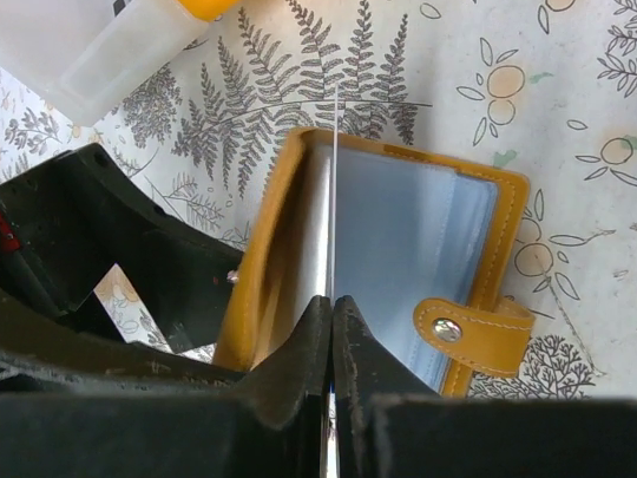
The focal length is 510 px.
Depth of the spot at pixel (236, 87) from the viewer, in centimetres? 26 centimetres
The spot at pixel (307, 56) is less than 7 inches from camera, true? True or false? false
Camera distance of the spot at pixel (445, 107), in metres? 0.19 metres
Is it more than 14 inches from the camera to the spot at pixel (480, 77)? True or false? false
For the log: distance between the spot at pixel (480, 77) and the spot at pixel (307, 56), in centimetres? 8 centimetres
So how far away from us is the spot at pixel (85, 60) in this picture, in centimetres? 26 centimetres
